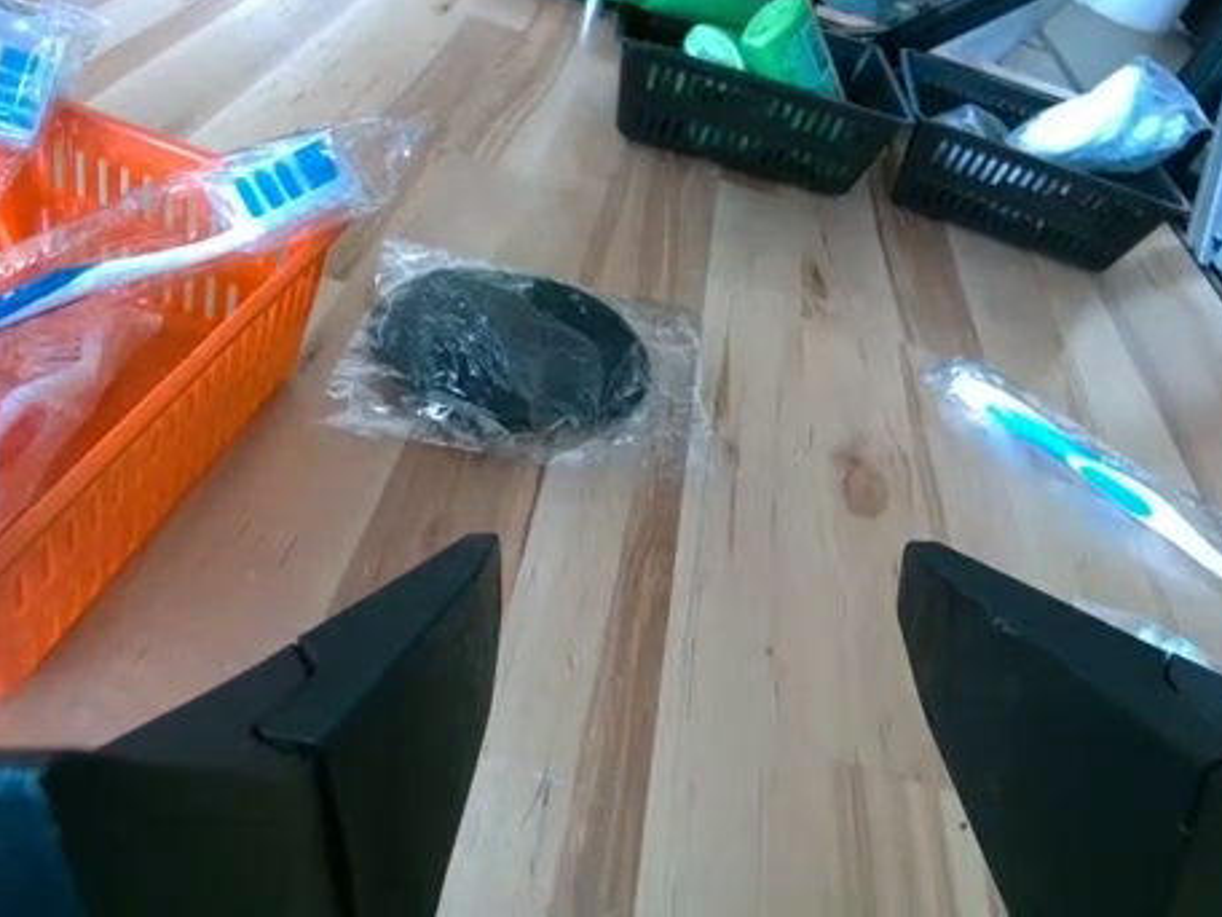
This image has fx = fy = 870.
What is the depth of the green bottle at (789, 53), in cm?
41.9
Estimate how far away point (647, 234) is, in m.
0.40
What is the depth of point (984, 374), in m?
0.37
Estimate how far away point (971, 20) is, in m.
0.57
